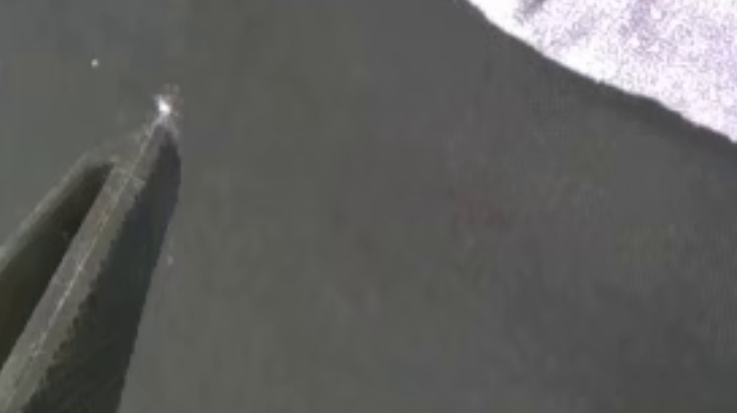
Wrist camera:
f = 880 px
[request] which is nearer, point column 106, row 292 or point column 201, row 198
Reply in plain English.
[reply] Of point column 201, row 198 and point column 106, row 292, the one nearer the lens is point column 106, row 292.
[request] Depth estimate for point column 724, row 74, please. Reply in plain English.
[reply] Measured from the camera, point column 724, row 74 is 24.4 cm away.
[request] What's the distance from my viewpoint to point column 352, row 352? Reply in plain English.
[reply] The camera sees point column 352, row 352 at a depth of 35.4 cm.
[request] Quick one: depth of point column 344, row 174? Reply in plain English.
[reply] Along the camera's viewing axis, point column 344, row 174 is 33.9 cm out.
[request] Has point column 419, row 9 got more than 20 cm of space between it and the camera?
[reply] yes
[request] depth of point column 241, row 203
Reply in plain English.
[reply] Point column 241, row 203 lies at roughly 35.4 cm from the camera.
